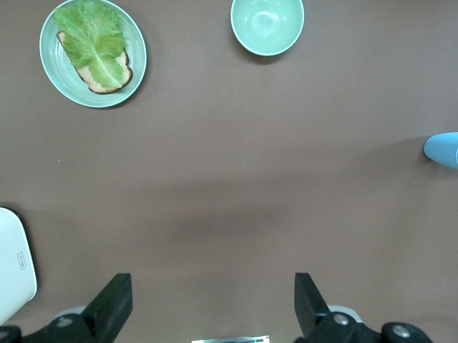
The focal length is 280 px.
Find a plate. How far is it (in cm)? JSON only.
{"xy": [61, 86], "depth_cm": 54.1}
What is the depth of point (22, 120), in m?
0.568
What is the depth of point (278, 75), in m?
0.572
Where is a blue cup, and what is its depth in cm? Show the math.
Position in the image: (444, 148)
Edge pixels: (440, 133), (440, 163)
Apparent size = 163 - 133 = 30 px
Actual size ≈ 6.5 cm
Distance from the camera = focal length * actual size / apparent size = 280 * 6.5 / 30 = 60.7 cm
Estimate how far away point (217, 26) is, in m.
0.548
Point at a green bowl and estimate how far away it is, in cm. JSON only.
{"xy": [268, 25], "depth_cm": 54.1}
